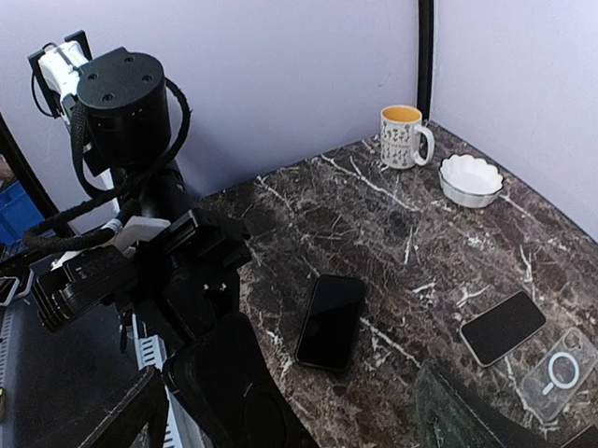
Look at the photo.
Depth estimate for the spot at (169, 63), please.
53.8 cm, roughly.
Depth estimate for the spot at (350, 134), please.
83.5 cm, roughly.
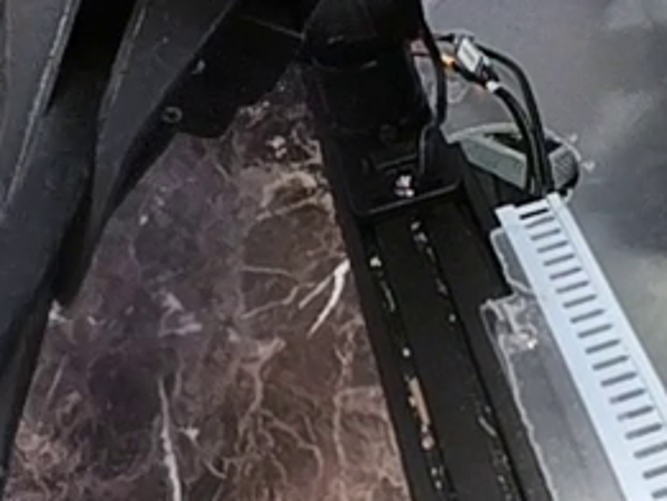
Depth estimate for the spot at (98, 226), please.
17.6 cm, roughly.
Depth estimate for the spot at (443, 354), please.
44.2 cm, roughly.
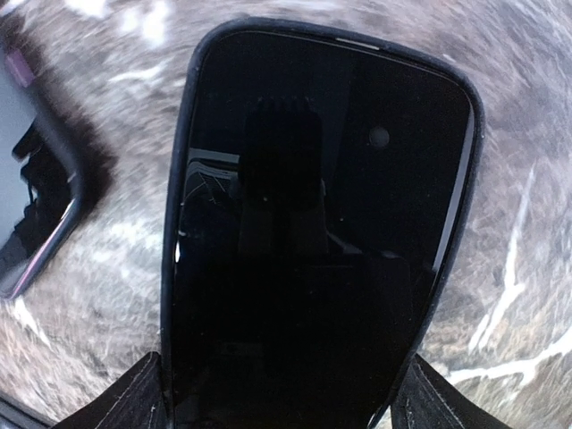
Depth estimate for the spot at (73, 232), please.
8.5 cm, roughly.
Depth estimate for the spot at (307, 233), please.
8.1 cm, roughly.
